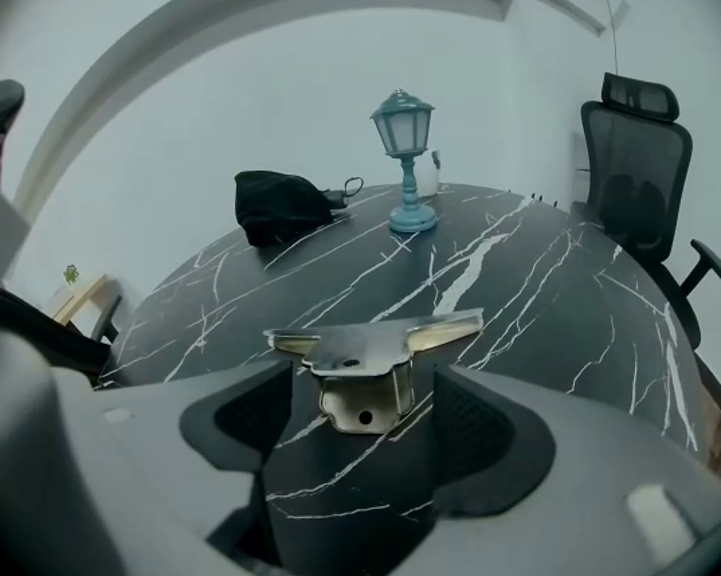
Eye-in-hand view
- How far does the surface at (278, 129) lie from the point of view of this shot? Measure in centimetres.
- 50.1 centimetres.
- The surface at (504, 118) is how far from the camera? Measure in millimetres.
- 527 millimetres from the camera.
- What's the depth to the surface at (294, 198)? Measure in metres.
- That's 0.342 metres.
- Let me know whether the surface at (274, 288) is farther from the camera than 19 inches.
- No
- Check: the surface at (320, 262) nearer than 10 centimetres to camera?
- No
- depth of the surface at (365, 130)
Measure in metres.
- I'd estimate 0.542 metres.
